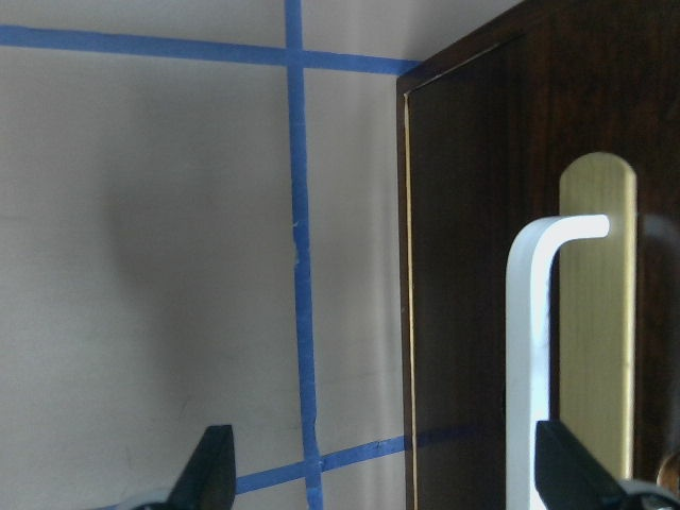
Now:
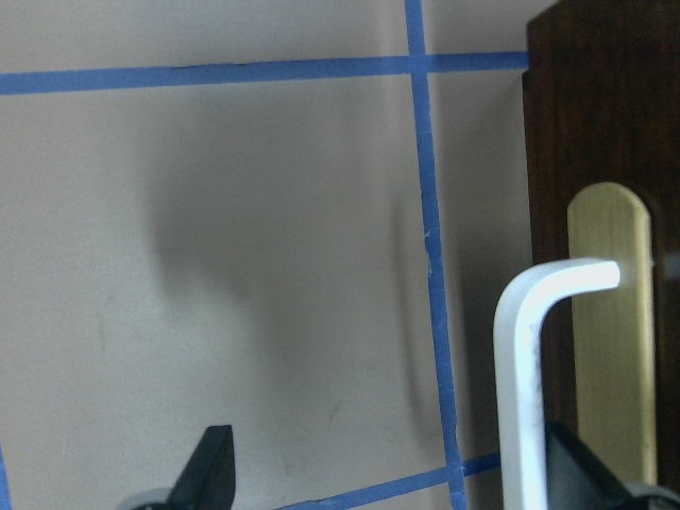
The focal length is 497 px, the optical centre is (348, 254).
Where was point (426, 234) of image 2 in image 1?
[294, 224]
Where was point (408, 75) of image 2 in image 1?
[284, 67]
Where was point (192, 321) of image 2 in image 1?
[31, 295]
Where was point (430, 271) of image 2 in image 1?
[296, 262]
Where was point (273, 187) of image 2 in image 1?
[134, 161]
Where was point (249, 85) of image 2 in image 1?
[115, 54]
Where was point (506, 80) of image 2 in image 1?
[377, 83]
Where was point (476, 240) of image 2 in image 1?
[344, 235]
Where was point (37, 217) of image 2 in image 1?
out of view
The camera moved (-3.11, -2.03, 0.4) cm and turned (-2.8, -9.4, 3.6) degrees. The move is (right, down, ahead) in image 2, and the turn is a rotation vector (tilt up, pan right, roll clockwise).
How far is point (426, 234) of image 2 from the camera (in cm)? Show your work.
In image 1: (294, 224)
Lens distortion: small
Corrected for the turn = (294, 224) rotated by (2.8, 9.4, -3.6) degrees = (373, 201)
Shift in x = 373 - 426 = -53 px
Pixels from centre = 373 - 348 = 25 px
Depth = (focal length × move right - pixels from centre × move ahead) / shift = (497 × (-3.11) - 25 × 0.4) / (-53) = (-1545.67 - 10) / (-53) = -1555.67 / (-53) = 29.4 cm
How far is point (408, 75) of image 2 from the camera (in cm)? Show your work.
In image 1: (284, 67)
Lens distortion: small
Corrected for the turn = (284, 67) rotated by (2.8, 9.4, -3.6) degrees = (353, 43)
Shift in x = 353 - 408 = -55 px
Pixels from centre = 353 - 348 = 5 px
Depth = (focal length × move right - pixels from centre × move ahead) / shift = (497 × (-3.11) - 5 × 0.4) / (-55) = (-1545.67 - 2) / (-55) = -1547.67 / (-55) = 28.1 cm
